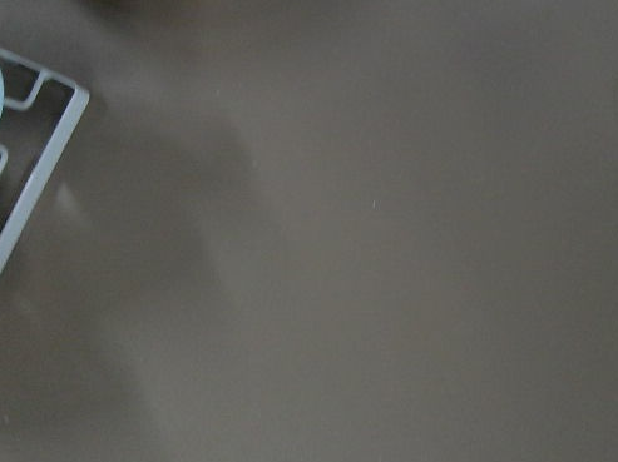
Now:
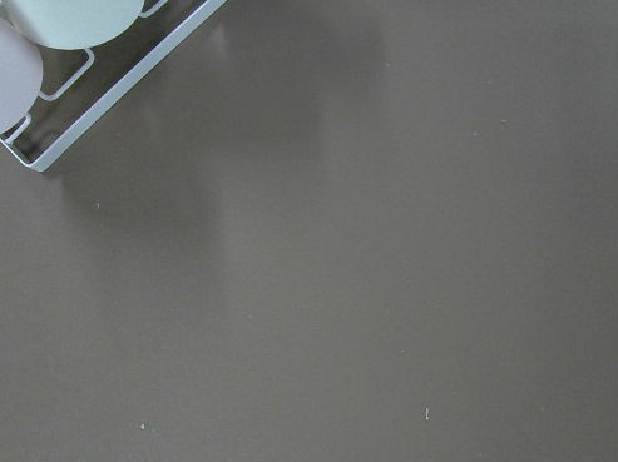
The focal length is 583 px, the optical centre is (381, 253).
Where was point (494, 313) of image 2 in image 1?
[463, 390]
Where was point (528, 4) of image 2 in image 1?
[383, 40]
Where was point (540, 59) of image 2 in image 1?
[417, 96]
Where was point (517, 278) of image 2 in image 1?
[474, 343]
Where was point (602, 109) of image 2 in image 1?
[501, 126]
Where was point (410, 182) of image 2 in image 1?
[325, 280]
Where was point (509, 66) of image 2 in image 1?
[386, 116]
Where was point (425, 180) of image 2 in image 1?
[340, 273]
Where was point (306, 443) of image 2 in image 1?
out of view
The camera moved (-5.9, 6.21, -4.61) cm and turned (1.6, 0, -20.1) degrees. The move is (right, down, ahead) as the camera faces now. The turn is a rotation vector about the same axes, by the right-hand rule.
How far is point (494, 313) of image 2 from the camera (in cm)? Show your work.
In image 1: (463, 390)
Lens distortion: small
With the camera's turn undone = (463, 390) rotated by (-1.6, 0, 20.1) degrees = (408, 427)
Shift in y = 427 − 313 = 114 px
Pixels from centre = 427 − 253 = 174 px
Depth = (focal length × move down − pixels from centre × move ahead) / shift = (583 × 6.21 − 174 × (-4.61)) / 114 = (3620.43 − (-802.14)) / 114 = 4422.57 / 114 = 38.8 cm
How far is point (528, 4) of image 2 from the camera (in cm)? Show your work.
In image 1: (383, 40)
Lens distortion: small
With the camera's turn undone = (383, 40) rotated by (-1.6, 0, 20.1) degrees = (453, 71)
Shift in x = 453 − 528 = -75 px
Pixels from centre = 453 − 381 = 72 px
Depth = (focal length × move right − pixels from centre × move ahead) / shift = (583 × (-5.9) − 72 × (-4.61)) / (-75) = (-3439.7 − (-331.92)) / (-75) = -3107.78 / (-75) = 41.4 cm
